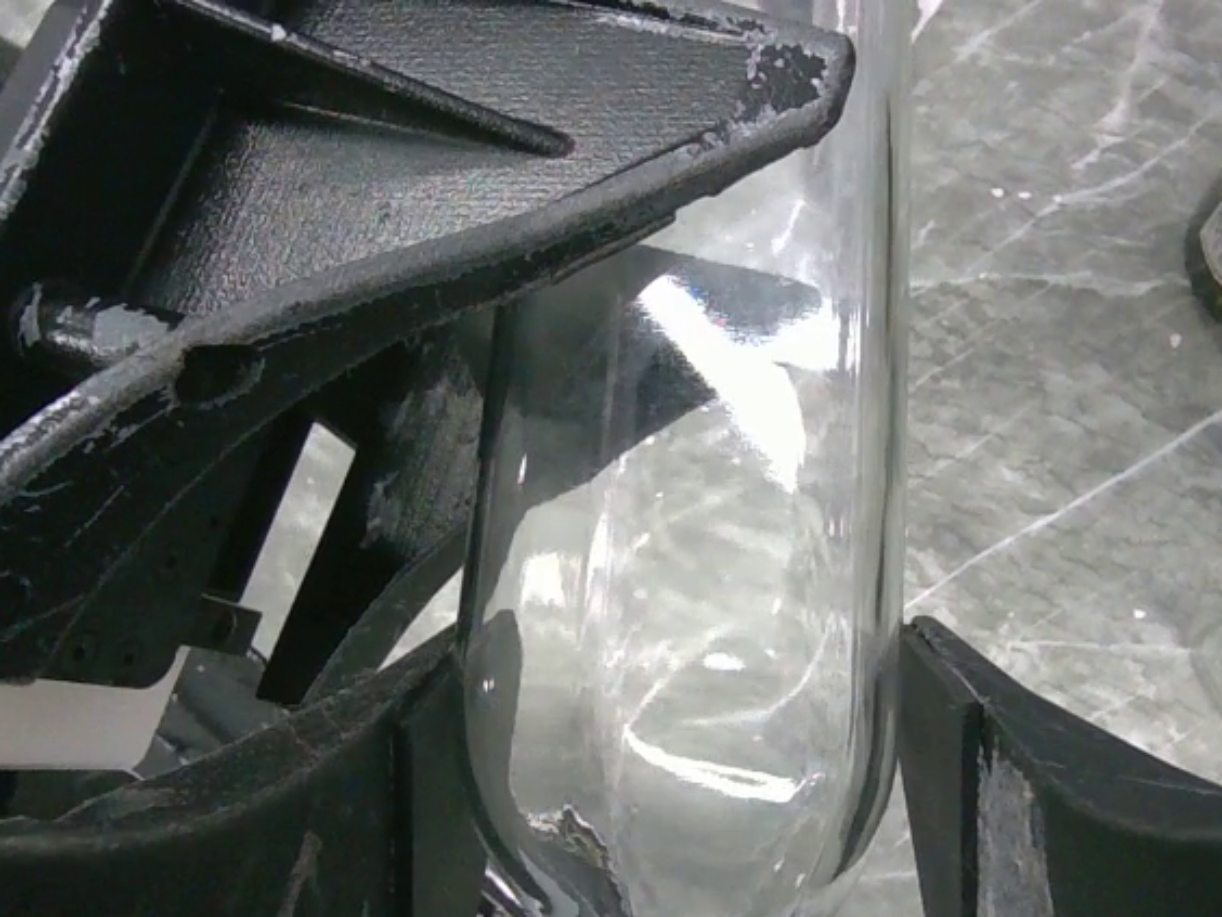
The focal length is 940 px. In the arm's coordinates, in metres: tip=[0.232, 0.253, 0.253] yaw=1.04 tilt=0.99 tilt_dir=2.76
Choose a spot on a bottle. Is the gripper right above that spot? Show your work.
Bottle: pixel (694, 608)
Spot straight below the gripper: (706, 634)
Gap right in the picture: about 0.005 m
Gap up in the picture: about 0.004 m
Picture right, in the arm's axes = (cos(yaw), sin(yaw)) = (cos(1.04), sin(1.04)) = (0.506, 0.862)
Picture up, in the arm's axes = (-sin(yaw), cos(yaw)) = (-0.862, 0.506)
Move = gap right * picture right + gap up * picture up = 0.005 * (0.506, 0.862) + 0.004 * (-0.862, 0.506) = (-0.001, 0.006) m
Goal = tip + move = (0.232, 0.253) + (-0.001, 0.006) = (0.231, 0.259) m
Distance to move = sqrt((-0.001)^2 + 0.006^2) = 0.006 m
Lined up (within 0.02 m)? 0.006 < 0.02, so yes
